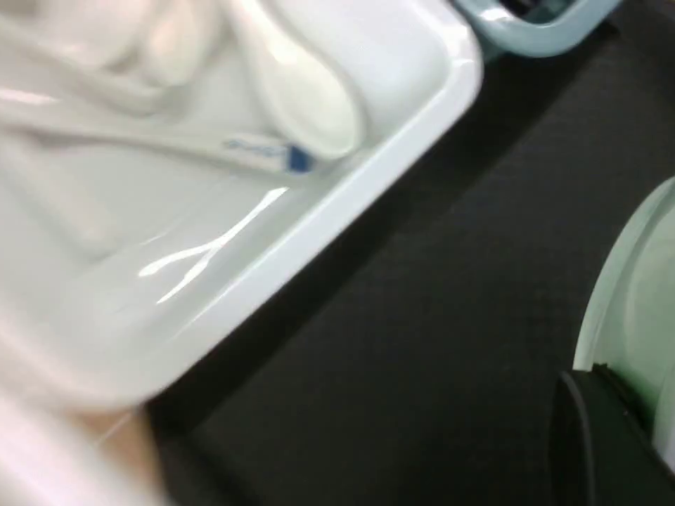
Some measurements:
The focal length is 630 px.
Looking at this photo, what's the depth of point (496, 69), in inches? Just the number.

14.8

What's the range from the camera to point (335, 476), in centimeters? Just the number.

31.7

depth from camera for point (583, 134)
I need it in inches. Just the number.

14.9

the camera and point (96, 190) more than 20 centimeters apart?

yes

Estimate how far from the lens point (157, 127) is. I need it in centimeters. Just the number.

33.2

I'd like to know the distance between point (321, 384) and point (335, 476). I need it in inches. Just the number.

1.8

